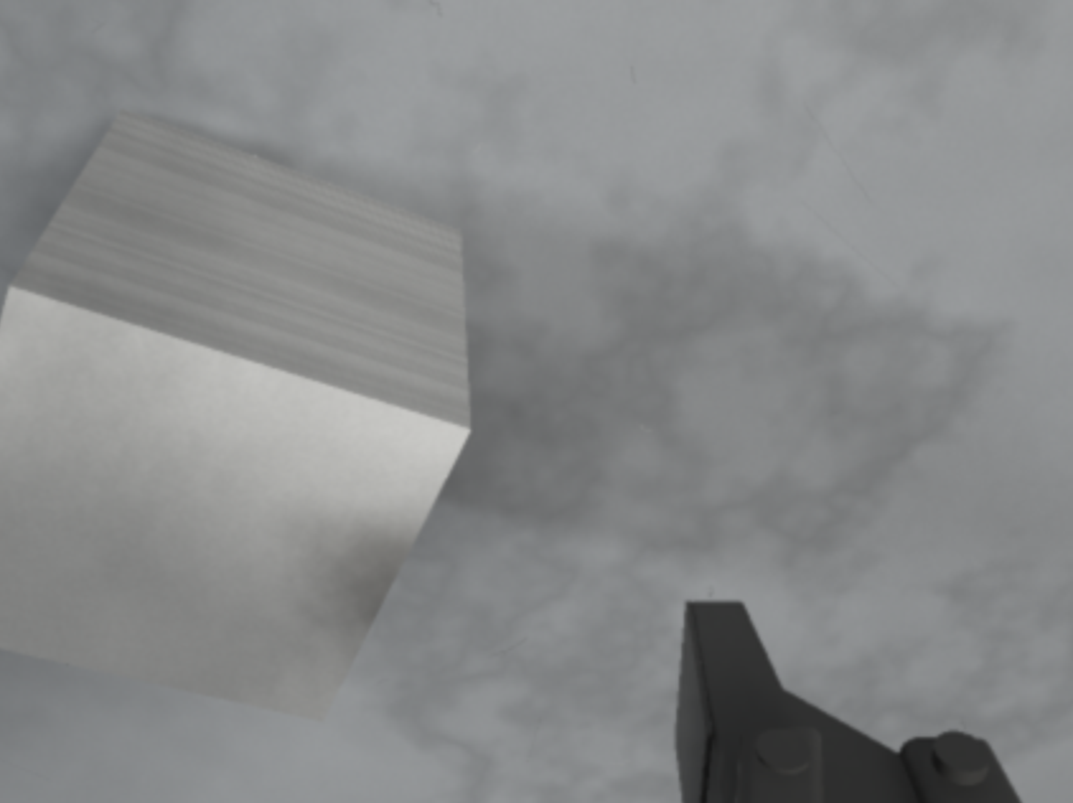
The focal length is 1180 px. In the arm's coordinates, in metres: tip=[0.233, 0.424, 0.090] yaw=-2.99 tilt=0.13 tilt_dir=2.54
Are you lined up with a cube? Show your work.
Cube: at (207, 425)
Going straight down, the gripper lands at: (327, 491)
Error right in the image ≈ -0.013 m
Error up in the image ≈ 0.011 m
Image right, in the arm's axes = (cos(yaw), sin(yaw)) = (cos(-2.99), sin(-2.99)) = (-0.989, -0.151)
Image up, in the arm's axes = (-sin(yaw), cos(yaw)) = (0.151, -0.989)
Move = error right · image right + error up · image up = -0.013 · (-0.989, -0.151) + 0.011 · (0.151, -0.989) = (0.015, -0.009) m
Goal = tip + move = (0.233, 0.424) + (0.015, -0.009) = (0.248, 0.415) m
Length of the move = √(0.015² + (-0.009)²) = 0.017 m
Lined up (within 0.02 m)? 0.017 < 0.02, so yes
